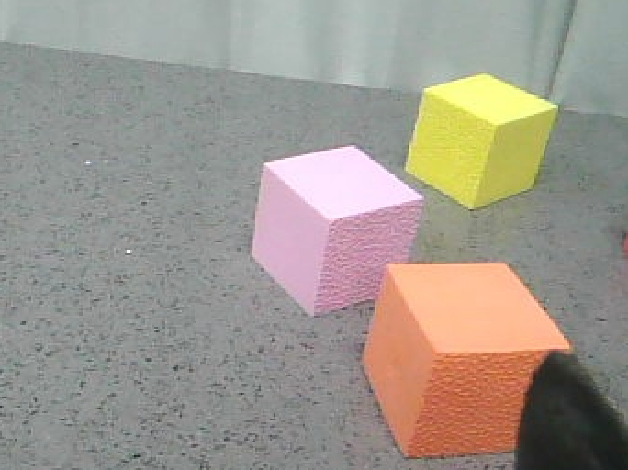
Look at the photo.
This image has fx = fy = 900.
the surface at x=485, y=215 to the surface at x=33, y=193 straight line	0.281m
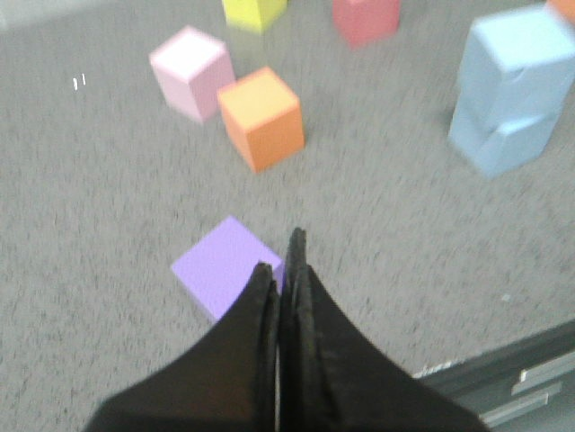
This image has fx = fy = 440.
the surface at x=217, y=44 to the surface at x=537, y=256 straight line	0.369m
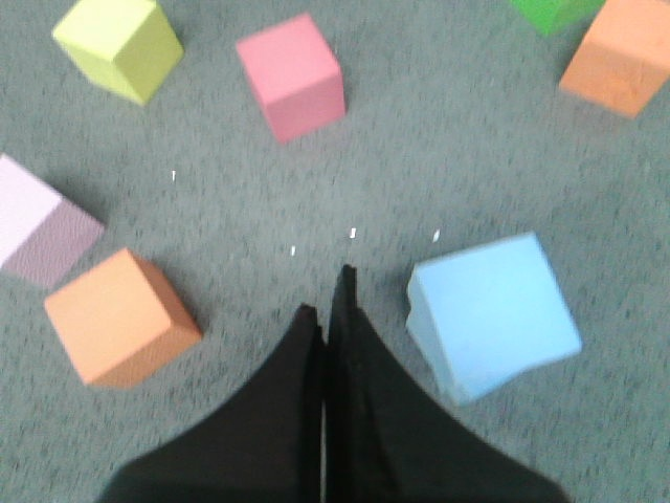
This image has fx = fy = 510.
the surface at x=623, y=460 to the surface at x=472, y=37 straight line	0.334m
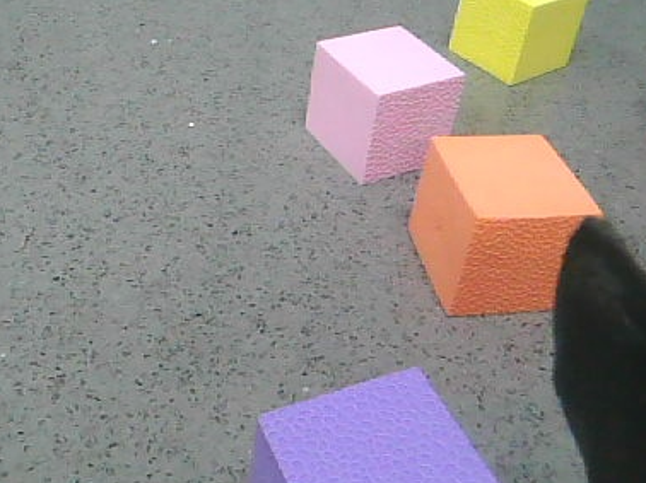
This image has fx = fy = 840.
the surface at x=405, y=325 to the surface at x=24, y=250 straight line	0.182m
